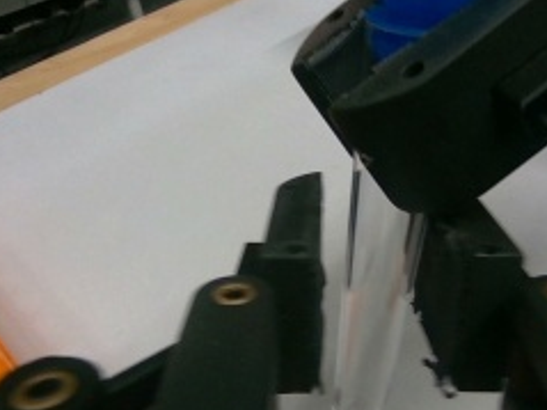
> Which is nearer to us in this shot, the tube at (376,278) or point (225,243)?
the tube at (376,278)
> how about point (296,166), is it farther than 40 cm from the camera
no
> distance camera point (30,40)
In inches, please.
approx. 77.1 in
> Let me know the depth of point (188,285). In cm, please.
approx. 25.1 cm
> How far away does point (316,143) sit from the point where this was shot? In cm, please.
approx. 31.9 cm
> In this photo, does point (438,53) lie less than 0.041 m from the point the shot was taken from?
no
